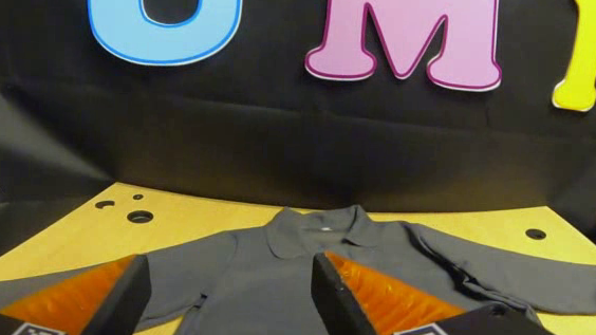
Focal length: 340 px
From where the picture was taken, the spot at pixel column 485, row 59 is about 0.494m away.
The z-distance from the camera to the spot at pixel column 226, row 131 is 0.599m.
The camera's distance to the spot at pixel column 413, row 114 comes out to 0.569m.
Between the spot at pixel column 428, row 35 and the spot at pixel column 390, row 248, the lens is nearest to the spot at pixel column 428, row 35.
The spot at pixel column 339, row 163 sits 0.636m from the camera.
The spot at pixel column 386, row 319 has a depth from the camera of 0.107m.
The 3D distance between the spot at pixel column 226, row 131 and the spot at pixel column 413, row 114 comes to 0.338m.
